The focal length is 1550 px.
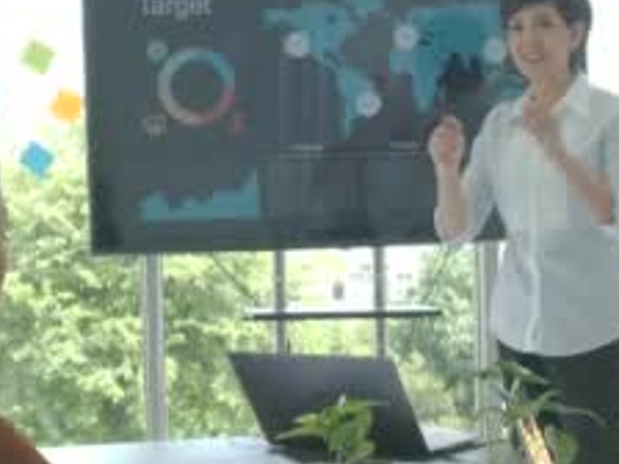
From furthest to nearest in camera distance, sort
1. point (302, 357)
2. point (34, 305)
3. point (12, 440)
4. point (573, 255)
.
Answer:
1. point (34, 305)
2. point (573, 255)
3. point (302, 357)
4. point (12, 440)

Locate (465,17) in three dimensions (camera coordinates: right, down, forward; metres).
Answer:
(0.40, -0.55, 4.01)

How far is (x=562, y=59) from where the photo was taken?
12.0 ft

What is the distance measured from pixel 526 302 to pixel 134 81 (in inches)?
43.7

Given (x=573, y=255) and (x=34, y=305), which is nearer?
(x=573, y=255)

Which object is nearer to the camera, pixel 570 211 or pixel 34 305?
pixel 570 211

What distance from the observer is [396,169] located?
3970mm

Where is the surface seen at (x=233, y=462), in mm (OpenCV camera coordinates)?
(-124, 377, 2526)

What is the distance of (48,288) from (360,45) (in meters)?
1.16

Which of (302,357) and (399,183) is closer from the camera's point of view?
(302,357)

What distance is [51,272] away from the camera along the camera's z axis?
439 cm

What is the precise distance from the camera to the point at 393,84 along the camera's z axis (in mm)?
3993

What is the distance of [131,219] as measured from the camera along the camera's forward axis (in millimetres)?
3868

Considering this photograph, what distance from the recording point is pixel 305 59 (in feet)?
13.0

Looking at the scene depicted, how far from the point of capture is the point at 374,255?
4219 millimetres

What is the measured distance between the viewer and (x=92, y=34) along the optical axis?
12.6 feet

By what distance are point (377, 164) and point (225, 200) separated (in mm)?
401

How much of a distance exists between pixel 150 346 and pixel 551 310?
1.38 m

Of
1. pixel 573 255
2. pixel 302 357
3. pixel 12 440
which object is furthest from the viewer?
pixel 573 255

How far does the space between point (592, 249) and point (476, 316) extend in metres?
1.25

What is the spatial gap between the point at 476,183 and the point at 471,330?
3.51 feet

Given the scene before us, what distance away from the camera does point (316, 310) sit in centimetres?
401

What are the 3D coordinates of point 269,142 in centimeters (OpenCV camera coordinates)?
(-10, -23, 393)
